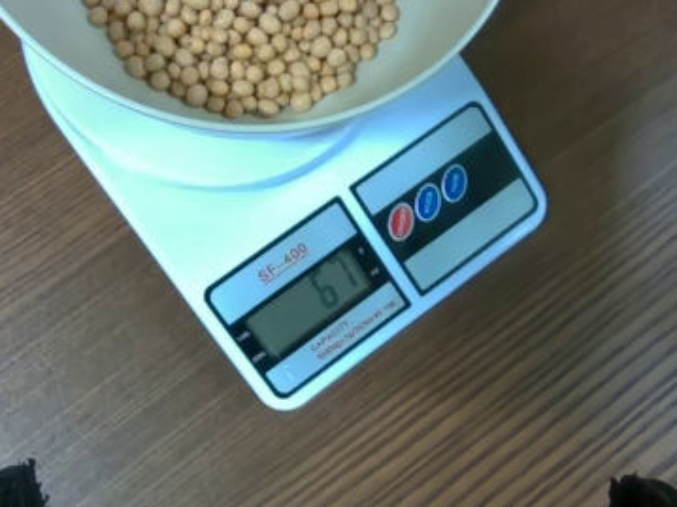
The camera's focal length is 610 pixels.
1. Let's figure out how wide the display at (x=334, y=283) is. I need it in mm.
roughly 20 mm
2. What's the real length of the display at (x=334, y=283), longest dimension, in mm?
I make the display at (x=334, y=283) about 51 mm.
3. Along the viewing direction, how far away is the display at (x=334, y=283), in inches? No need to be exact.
10 in from the camera.
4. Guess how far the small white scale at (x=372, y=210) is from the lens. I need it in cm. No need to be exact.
25 cm from the camera.
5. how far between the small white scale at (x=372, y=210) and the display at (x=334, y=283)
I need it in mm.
Best guess: 34 mm.
